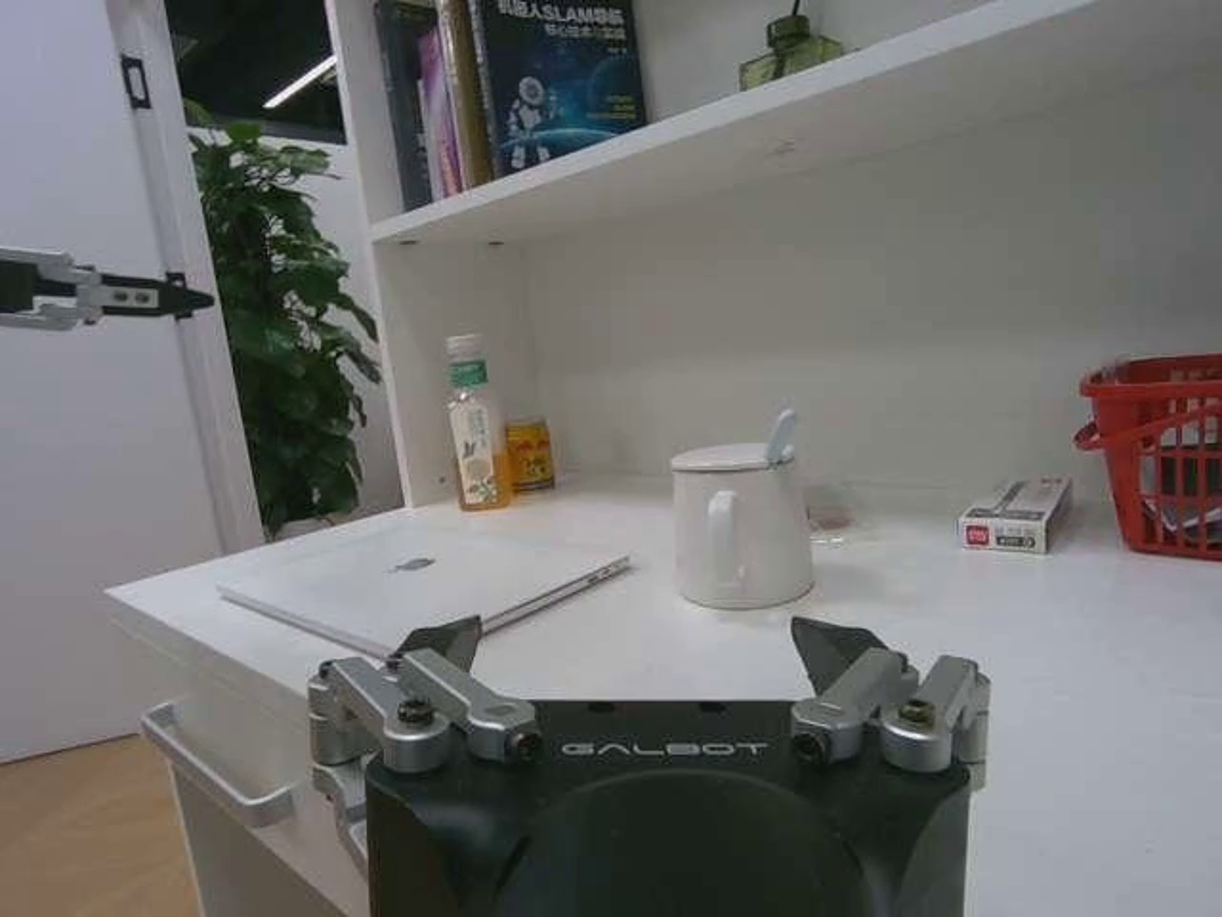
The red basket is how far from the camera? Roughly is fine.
44 centimeters.
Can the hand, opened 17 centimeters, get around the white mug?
Yes.
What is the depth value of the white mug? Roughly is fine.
45 centimeters.
